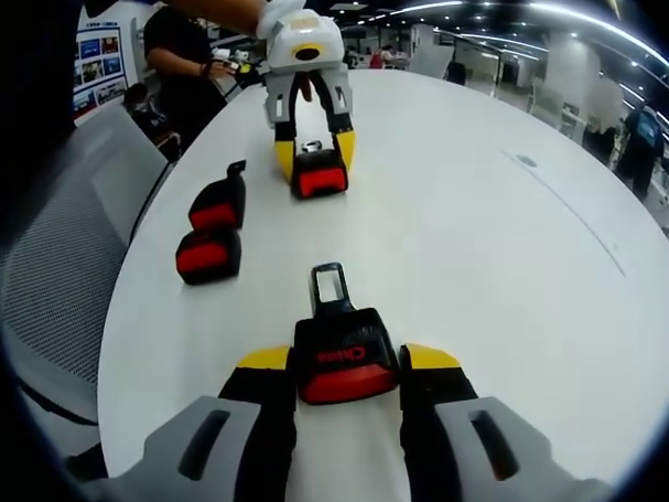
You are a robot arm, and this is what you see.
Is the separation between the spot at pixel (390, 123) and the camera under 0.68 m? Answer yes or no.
Yes.
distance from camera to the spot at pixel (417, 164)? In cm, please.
Close to 24.2 cm.
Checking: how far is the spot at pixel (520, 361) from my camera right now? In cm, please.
I'd estimate 9.3 cm.
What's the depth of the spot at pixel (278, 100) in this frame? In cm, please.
Its depth is about 20.5 cm.
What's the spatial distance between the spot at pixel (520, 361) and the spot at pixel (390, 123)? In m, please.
Looks like 0.389 m.
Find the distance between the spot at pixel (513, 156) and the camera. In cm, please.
Looks like 27.3 cm.
